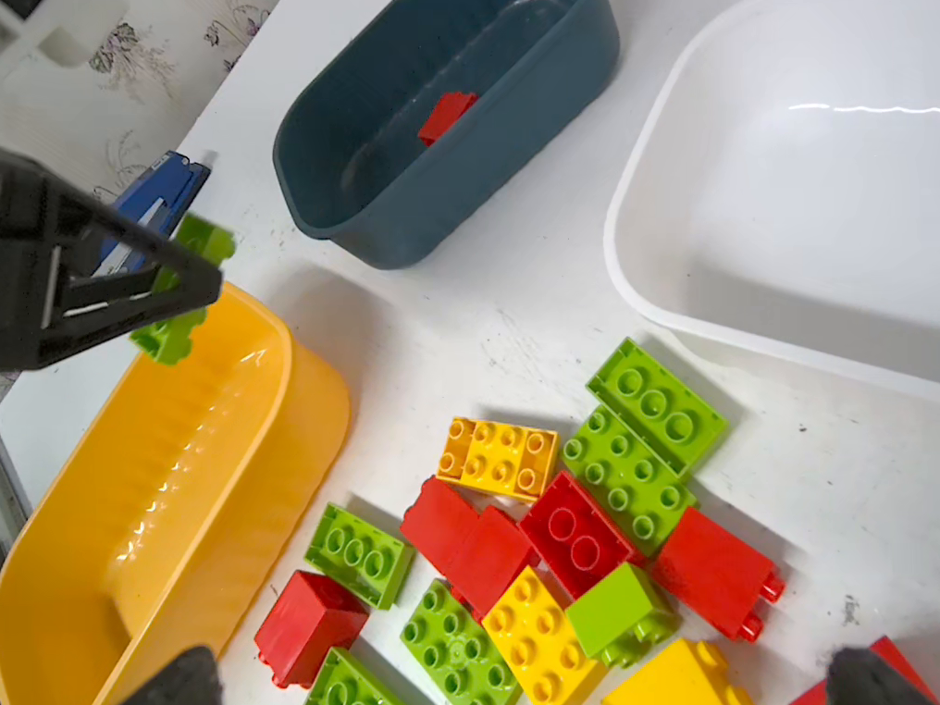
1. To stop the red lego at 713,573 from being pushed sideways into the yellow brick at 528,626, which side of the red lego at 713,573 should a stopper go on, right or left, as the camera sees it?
Left
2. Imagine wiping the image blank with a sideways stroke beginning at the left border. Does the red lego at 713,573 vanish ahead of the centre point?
No
